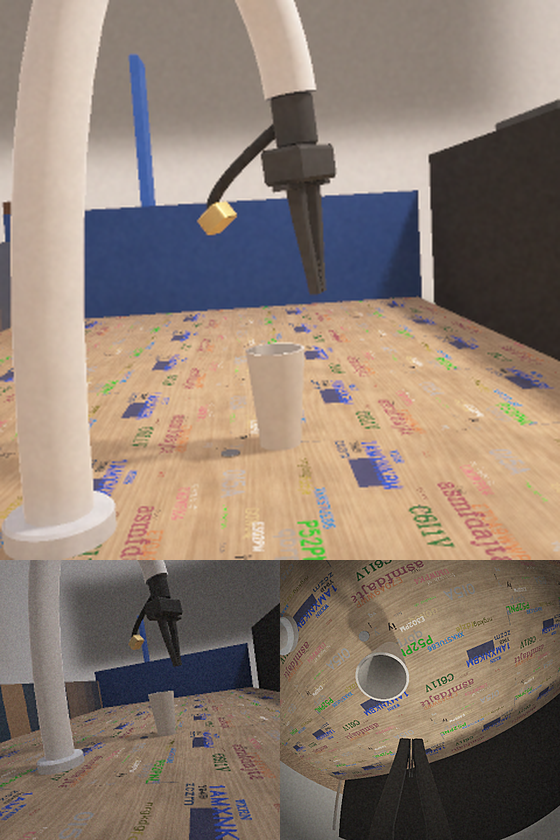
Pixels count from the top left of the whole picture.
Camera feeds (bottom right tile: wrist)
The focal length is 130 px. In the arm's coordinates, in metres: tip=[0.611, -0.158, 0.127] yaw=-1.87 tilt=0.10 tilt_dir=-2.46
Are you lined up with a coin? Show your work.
Coin: pixel (364, 636)
Where the gripper would land: (406, 672)
Offset right in the picture: about -0.079 m
Offset up in the picture: about 0.079 m
Picture right, in the arm's axes = (cos(yaw), sin(yaw)) = (cos(-1.87), sin(-1.87)) = (-0.295, -0.956)
Picture up, in the arm's axes = (-sin(yaw), cos(yaw)) = (0.956, -0.295)
Move = offset right * picture right + offset up * picture up = -0.079 * (-0.295, -0.956) + 0.079 * (0.956, -0.295) = (0.099, 0.052) m
Target = tip + move = (0.611, -0.158) + (0.099, 0.052) = (0.710, -0.106) m
Length of the move = sqrt(0.099^2 + 0.052^2) = 0.112 m
Lined up (within 0.02 m)? 0.112 >= 0.02, so no
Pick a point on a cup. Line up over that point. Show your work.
Cup: pixel (383, 673)
Where the gripper would land: (406, 672)
Offset right in the picture: about -0.041 m
Offset up in the picture: about 0.020 m
Picture right, in the arm's axes = (cos(yaw), sin(yaw)) = (cos(-1.87), sin(-1.87)) = (-0.295, -0.956)
Picture up, in the arm's axes = (-sin(yaw), cos(yaw)) = (0.956, -0.295)
Move = offset right * picture right + offset up * picture up = -0.041 * (-0.295, -0.956) + 0.020 * (0.956, -0.295) = (0.031, 0.033) m
Target = tip + move = (0.611, -0.158) + (0.031, 0.033) = (0.642, -0.125) m
Length of the move = sqrt(0.031^2 + 0.033^2) = 0.045 m
Lined up before the move (within 0.02 m)? 0.045 >= 0.02, so no
